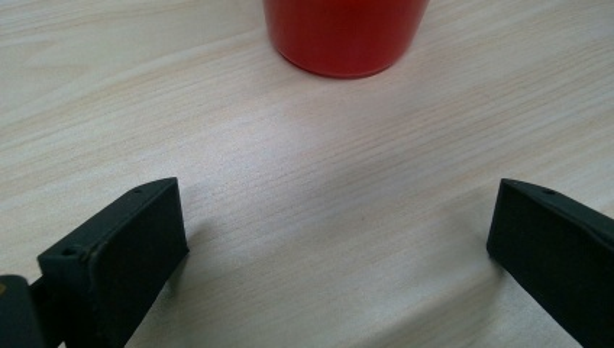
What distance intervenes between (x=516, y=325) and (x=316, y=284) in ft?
0.191

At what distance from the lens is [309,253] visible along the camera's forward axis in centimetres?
9.8

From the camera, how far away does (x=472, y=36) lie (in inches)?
5.46

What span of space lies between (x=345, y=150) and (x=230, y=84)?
2.12 inches

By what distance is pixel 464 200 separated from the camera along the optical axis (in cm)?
10.6

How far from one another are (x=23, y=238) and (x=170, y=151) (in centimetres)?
5.2

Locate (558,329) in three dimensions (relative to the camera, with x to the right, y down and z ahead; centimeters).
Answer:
(6.8, 4.2, 8.3)

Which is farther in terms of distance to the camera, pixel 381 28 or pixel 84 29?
pixel 84 29

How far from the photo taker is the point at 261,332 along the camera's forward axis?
0.088 m

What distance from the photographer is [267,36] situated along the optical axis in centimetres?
13.8

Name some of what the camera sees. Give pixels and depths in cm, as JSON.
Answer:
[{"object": "red flask", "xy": [346, 34], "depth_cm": 10.8}]

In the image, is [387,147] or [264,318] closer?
[264,318]

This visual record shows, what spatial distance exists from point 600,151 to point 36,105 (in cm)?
21.5

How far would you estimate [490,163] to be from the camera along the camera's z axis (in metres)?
0.112

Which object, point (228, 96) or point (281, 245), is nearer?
point (281, 245)

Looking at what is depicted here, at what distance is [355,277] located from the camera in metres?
0.095

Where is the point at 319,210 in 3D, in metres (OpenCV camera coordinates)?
(0.005, 0.012, 0.104)

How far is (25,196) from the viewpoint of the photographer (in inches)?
4.16
